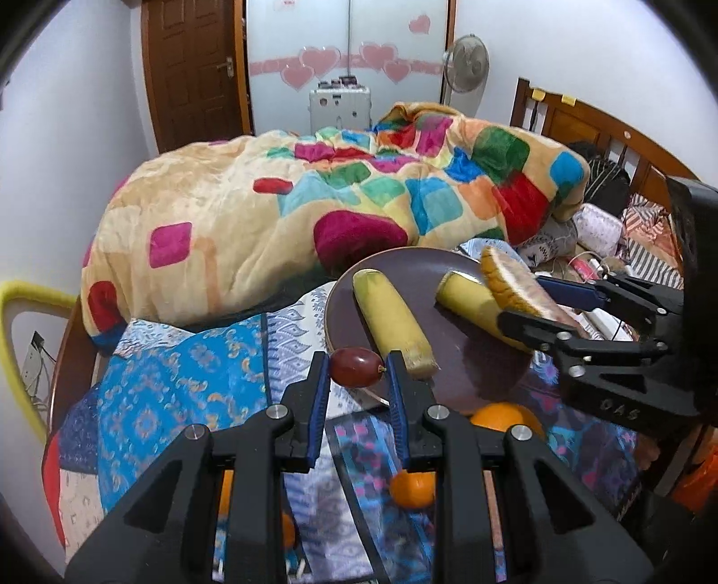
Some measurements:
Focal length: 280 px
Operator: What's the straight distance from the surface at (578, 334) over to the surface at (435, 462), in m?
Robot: 0.106 metres.
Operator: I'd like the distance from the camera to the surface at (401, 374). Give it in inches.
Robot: 3.9 inches.
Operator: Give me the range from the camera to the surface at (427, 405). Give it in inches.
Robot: 3.2 inches.
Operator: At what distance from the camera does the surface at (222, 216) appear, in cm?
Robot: 42.5 centimetres.
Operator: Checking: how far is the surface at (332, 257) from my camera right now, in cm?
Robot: 40.2 centimetres.
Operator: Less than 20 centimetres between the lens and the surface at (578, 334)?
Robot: Yes.
